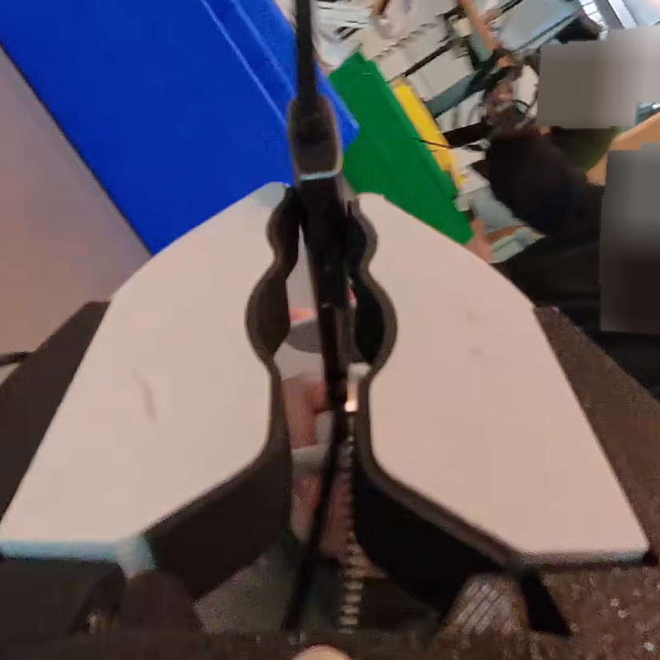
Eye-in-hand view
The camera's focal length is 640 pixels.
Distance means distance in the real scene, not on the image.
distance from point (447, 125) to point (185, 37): 3354 mm
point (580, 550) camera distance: 66 mm
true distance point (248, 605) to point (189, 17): 254 mm
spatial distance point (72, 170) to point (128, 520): 285 mm
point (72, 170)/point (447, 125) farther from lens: Point (447, 125)
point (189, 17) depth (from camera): 276 mm
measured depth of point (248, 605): 276 mm
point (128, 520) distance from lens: 68 mm
